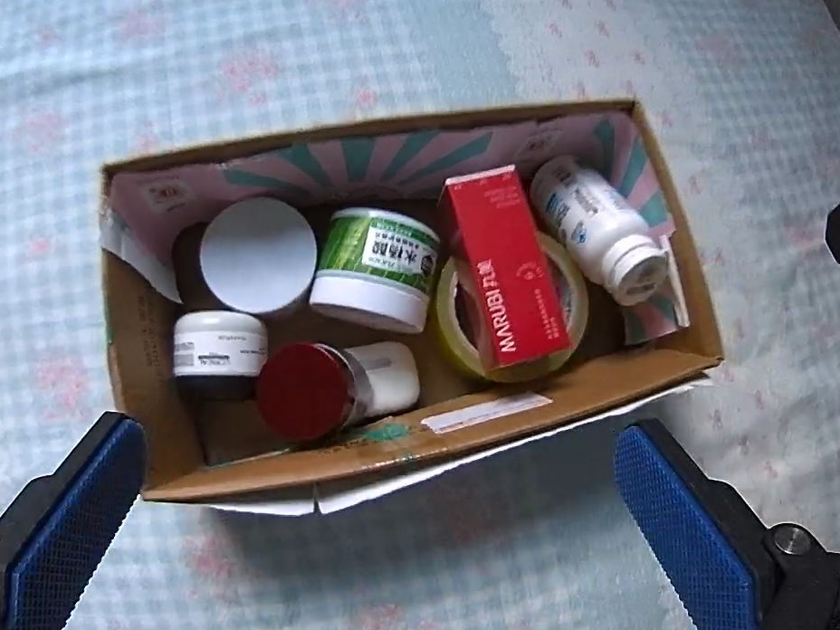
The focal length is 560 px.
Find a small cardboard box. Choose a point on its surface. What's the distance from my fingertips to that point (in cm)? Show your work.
Where the fingertips would meet: pixel (382, 407), depth ≈ 13.1 cm
Small cardboard box: pixel (214, 453), depth ≈ 32.1 cm
Forward = object depth − fingertip depth = 32.1 − 13.1 = 19.0 cm
Right of the fingertips ≈ -10.5 cm
Down from the fingertips ≈ 8.4 cm
Straight-line distance = √(forward² + right² + down²) = √(19.0² + (-10.5)² + 8.4²) = 23.3 cm
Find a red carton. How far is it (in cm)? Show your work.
Location: (485, 220)
Opposite edges: (471, 174), (531, 360)
Apparent span = √((531 − 471)² + (360 − 174)²) = 195 px
Physical span ≈ 10.5 cm
Distance from the camera = focal length × physical span / apparent span = 560 × 10.5 / 195 = 30.2 cm
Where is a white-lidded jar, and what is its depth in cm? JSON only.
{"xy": [601, 233], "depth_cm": 30.4}
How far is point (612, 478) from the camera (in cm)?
33.8
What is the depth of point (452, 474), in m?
0.33
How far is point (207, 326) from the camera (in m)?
0.29
